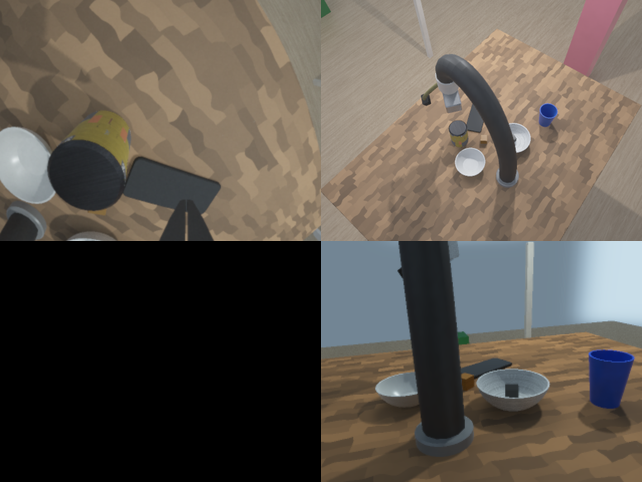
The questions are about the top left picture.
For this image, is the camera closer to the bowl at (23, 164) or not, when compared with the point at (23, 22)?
no

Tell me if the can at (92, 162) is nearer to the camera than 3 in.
no

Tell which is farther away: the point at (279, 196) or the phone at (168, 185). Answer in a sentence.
Checking the point at (279, 196) against the phone at (168, 185), the farther from the camera turns out to be the point at (279, 196).

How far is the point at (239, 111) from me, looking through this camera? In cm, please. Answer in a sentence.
The point at (239, 111) lies at roughly 26.0 cm from the camera.

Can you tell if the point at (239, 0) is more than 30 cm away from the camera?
no

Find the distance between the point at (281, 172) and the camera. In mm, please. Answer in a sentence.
The range from the camera to the point at (281, 172) is 301 mm.

